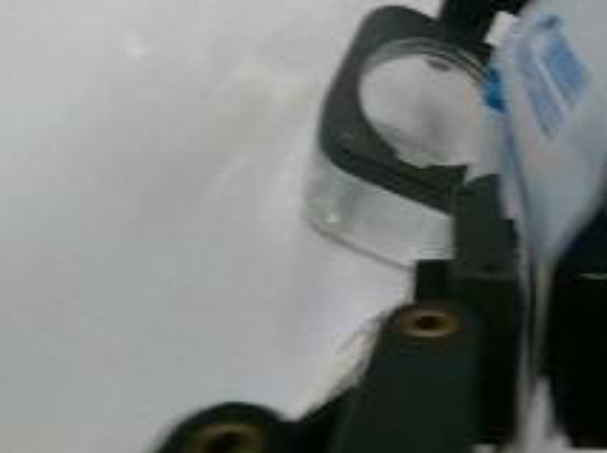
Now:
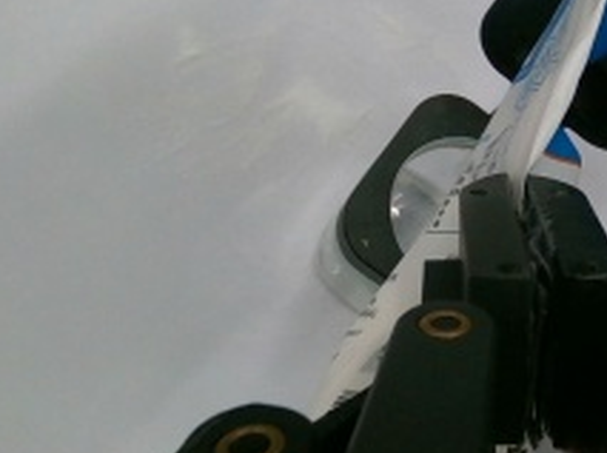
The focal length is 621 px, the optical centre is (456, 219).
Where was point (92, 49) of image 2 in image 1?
[42, 68]
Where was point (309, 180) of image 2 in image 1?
[278, 145]
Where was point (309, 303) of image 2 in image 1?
[307, 253]
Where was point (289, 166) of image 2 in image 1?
[256, 136]
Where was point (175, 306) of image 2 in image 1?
[178, 280]
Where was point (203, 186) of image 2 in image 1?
[179, 168]
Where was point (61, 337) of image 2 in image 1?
[72, 331]
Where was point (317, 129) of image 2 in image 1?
[274, 100]
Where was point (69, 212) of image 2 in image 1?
[54, 215]
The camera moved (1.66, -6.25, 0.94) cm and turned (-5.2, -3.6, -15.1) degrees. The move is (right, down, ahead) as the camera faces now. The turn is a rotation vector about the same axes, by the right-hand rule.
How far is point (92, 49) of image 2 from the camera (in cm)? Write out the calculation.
Match in image 1: (42, 68)
Lens distortion: small
Corrected for the turn = (42, 68) rotated by (5.2, 3.6, 15.1) degrees = (143, -84)
Shift in y = -84 - 49 = -133 px
Pixels from centre = -84 - 219 = -303 px
Depth = (focal length * move down - pixels from centre * move ahead) / shift = (621 * (-6.25) - (-303) * 0.94) / (-133) = (-3881.25 - (-284.82)) / (-133) = -3596.43 / (-133) = 27.0 cm
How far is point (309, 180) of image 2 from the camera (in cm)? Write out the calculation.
Match in image 1: (278, 145)
Lens distortion: small
Corrected for the turn = (278, 145) rotated by (5.2, 3.6, 15.1) degrees = (349, 50)
Shift in y = 50 - 180 = -130 px
Pixels from centre = 50 - 219 = -169 px
Depth = (focal length * move down - pixels from centre * move ahead) / shift = (621 * (-6.25) - (-169) * 0.94) / (-130) = (-3881.25 - (-158.86)) / (-130) = -3722.39 / (-130) = 28.6 cm
